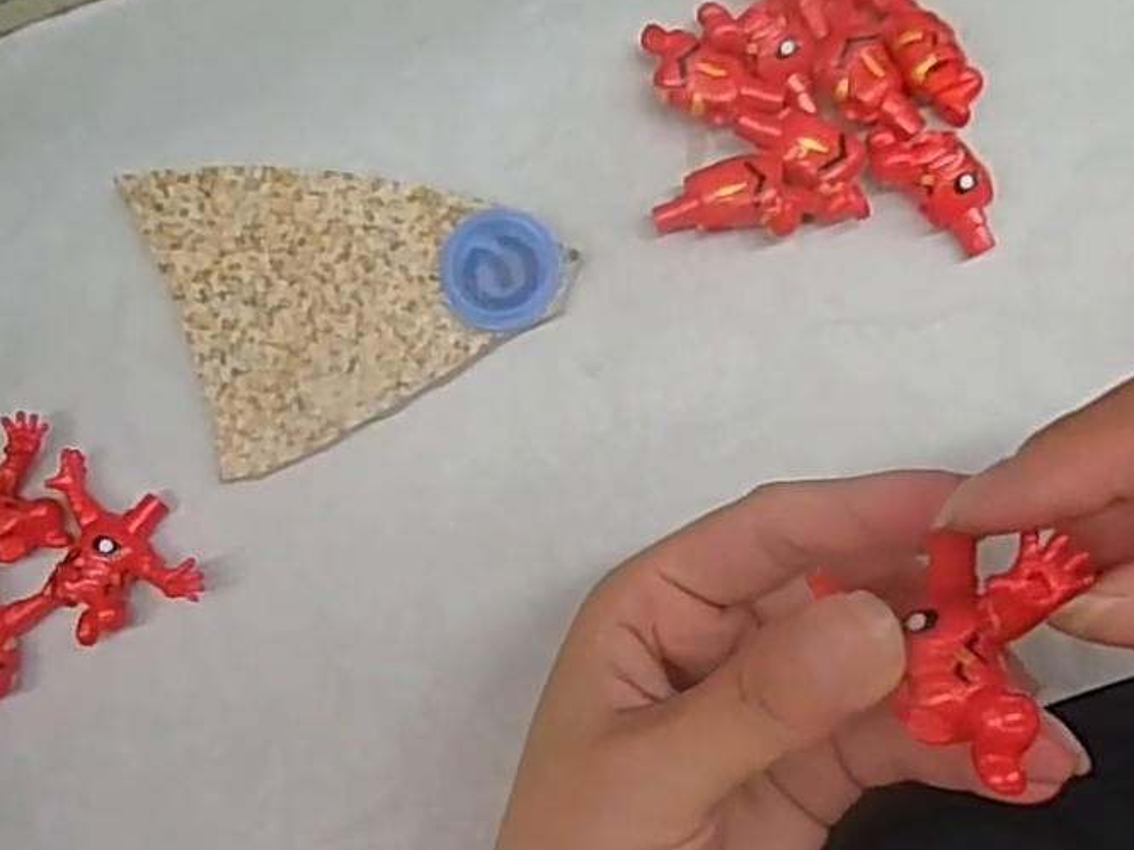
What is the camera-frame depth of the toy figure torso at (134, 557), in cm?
25.8
